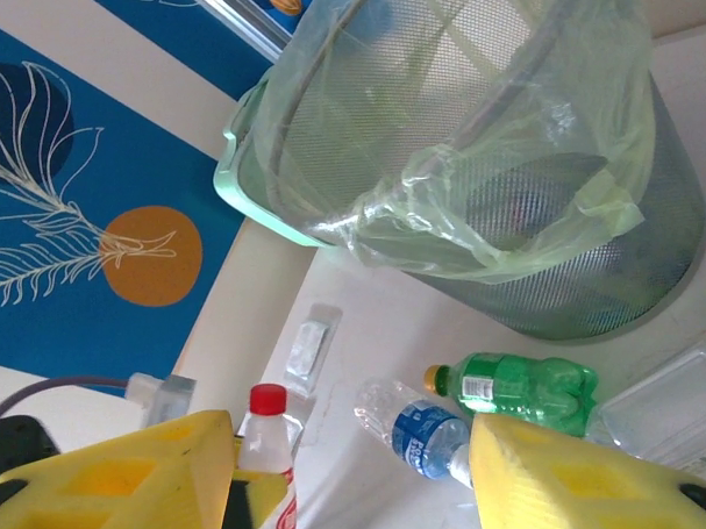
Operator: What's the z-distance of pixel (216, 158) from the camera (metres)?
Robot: 0.769 m.
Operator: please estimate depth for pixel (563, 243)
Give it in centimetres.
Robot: 26.8 cm.
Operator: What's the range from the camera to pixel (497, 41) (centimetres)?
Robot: 39.8 cm.
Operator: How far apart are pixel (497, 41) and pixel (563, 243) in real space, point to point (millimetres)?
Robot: 223 mm.
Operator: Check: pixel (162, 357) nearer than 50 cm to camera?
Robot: No.
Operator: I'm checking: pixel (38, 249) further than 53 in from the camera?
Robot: No.
